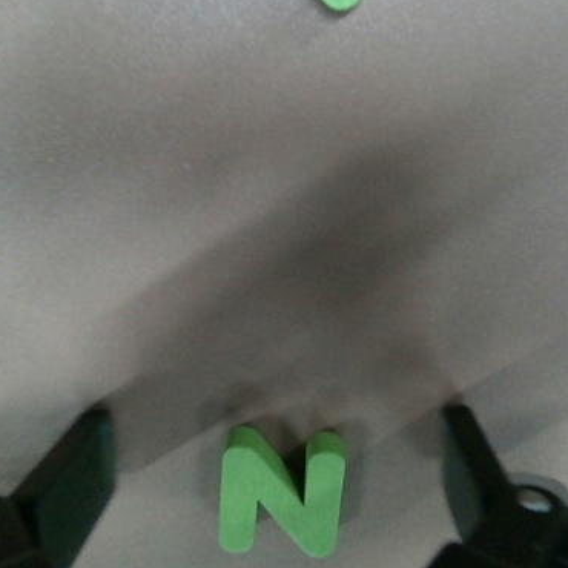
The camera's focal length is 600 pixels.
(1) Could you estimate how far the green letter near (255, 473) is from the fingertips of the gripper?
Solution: 2.7 cm
